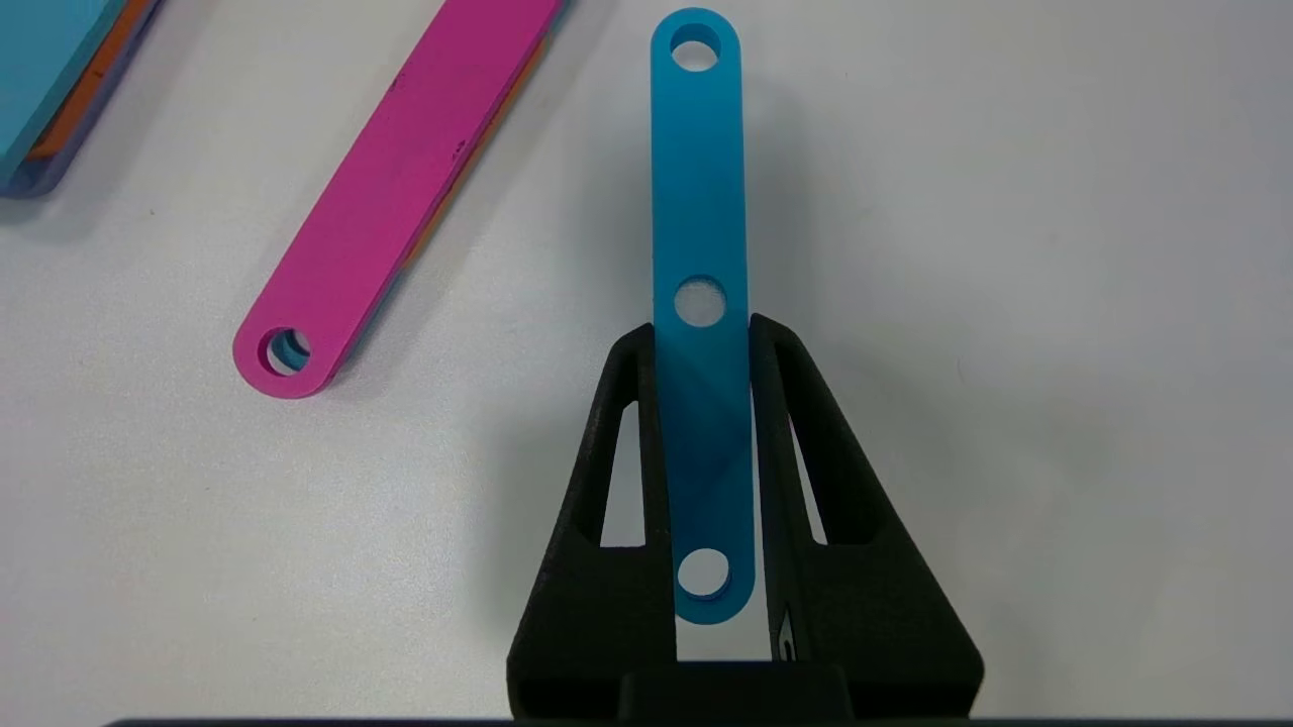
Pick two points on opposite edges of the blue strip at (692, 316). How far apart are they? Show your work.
Actual size ≈ 1.9 cm
Edges: (652, 317), (749, 315)
Size in the image = sqrt((749 - 652)^2 + (317 - 315)^2) = 97 px
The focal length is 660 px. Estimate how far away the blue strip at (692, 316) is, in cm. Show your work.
Distance = focal length * actual size / size in the image = 660 * 1.9 / 97 = 12.9 cm
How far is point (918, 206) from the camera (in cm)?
15.7
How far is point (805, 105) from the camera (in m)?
0.154
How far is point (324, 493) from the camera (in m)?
0.137
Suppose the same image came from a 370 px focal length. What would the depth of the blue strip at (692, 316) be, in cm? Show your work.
Distance = focal length * actual size / size in the image = 370 * 1.9 / 97 = 7.2 cm
